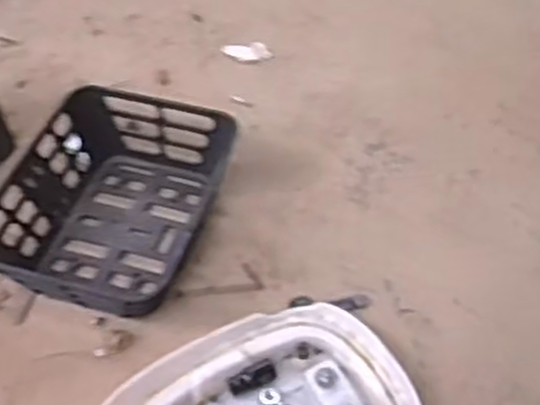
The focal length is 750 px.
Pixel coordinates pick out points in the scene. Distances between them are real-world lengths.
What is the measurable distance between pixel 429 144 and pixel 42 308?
63.5cm

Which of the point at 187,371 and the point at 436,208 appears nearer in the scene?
the point at 187,371

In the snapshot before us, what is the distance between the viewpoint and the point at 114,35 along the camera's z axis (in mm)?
1415

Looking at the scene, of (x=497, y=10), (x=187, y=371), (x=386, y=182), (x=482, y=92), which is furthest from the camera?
(x=497, y=10)

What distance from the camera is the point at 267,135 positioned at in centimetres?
122.0

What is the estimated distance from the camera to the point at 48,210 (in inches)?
42.93

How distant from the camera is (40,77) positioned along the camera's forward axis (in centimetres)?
134.4

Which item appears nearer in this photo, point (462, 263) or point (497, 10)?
point (462, 263)

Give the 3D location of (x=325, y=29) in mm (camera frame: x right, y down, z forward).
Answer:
(104, -325, 1416)

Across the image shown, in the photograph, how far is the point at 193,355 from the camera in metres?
0.907

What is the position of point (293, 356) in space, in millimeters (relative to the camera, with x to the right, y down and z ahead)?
(28, 189, 925)

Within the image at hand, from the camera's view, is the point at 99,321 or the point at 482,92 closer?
the point at 99,321

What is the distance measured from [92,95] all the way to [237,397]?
530 millimetres

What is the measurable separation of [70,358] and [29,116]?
0.447 meters

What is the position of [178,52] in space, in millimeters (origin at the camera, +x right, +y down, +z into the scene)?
(-165, -272, 1375)

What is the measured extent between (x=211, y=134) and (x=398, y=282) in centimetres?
34.6

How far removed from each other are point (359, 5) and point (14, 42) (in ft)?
2.148

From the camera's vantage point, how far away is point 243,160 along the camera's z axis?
3.886ft

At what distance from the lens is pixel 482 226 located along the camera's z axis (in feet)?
3.570

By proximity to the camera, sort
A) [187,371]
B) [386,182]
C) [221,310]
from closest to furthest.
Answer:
1. [187,371]
2. [221,310]
3. [386,182]

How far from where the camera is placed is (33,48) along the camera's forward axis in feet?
4.594

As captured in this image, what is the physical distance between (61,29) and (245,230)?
622 millimetres

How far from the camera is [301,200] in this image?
3.676 ft
